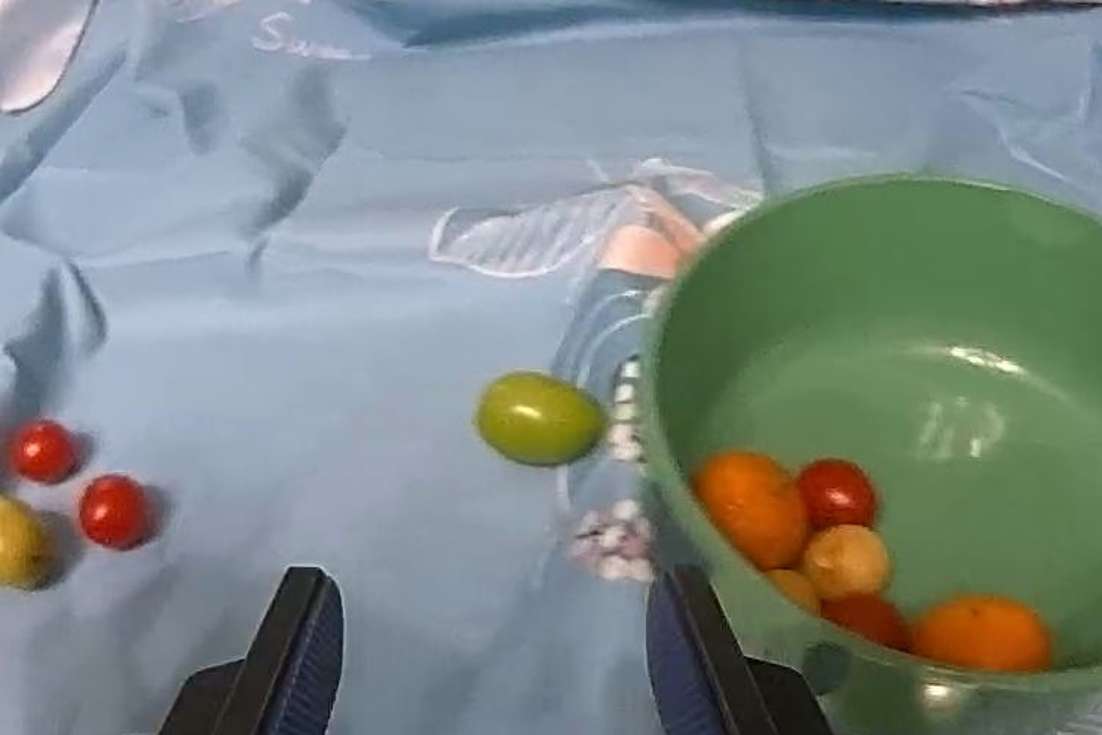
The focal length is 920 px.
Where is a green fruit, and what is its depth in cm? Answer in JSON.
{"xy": [538, 417], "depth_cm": 32.3}
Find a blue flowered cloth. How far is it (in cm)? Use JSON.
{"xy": [357, 257], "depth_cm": 41.1}
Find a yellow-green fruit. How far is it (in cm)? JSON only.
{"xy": [3, 535], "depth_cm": 30.4}
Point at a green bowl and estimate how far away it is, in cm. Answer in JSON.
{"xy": [1073, 285], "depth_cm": 29.0}
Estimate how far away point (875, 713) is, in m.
0.185
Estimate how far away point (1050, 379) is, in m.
0.306
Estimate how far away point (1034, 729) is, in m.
0.211
